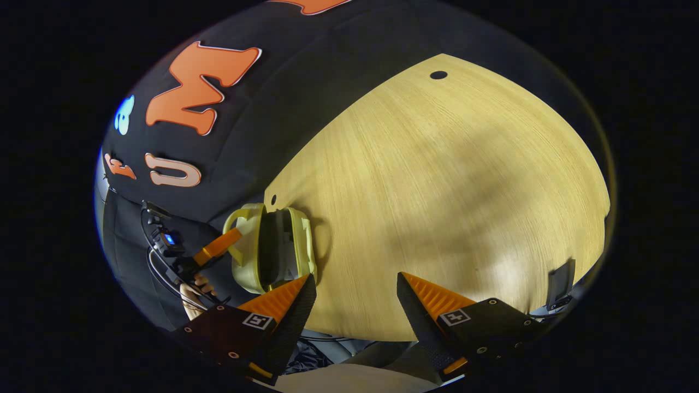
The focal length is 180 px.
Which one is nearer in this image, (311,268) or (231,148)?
(311,268)

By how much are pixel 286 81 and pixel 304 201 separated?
44.0cm

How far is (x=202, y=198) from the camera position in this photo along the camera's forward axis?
66.6 cm

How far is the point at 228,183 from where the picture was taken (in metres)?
0.672

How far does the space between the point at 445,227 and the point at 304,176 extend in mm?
505

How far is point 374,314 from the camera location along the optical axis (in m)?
0.305

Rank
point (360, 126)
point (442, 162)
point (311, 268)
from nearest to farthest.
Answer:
point (442, 162), point (311, 268), point (360, 126)

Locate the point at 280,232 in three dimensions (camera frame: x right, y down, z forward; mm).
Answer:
(-191, 98, 451)

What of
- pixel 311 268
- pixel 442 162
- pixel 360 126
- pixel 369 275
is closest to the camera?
pixel 442 162

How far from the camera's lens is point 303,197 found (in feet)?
1.920

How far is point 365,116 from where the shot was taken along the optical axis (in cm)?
47.6

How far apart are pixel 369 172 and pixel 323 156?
222mm

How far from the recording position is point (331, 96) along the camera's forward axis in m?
0.460

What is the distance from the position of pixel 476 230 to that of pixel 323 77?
0.562 meters

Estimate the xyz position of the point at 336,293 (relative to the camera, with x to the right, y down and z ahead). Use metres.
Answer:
(-0.035, 0.271, 0.392)

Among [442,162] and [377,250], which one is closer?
[442,162]

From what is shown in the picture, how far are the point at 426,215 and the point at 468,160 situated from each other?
0.146 meters

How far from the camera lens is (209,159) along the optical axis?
0.496 metres

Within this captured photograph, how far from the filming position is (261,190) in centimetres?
83.5

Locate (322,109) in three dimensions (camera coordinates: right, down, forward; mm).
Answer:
(-92, -348, 506)

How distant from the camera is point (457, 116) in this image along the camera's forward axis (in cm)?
28.2

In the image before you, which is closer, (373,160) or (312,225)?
(373,160)

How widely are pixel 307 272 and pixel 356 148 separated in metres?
0.396
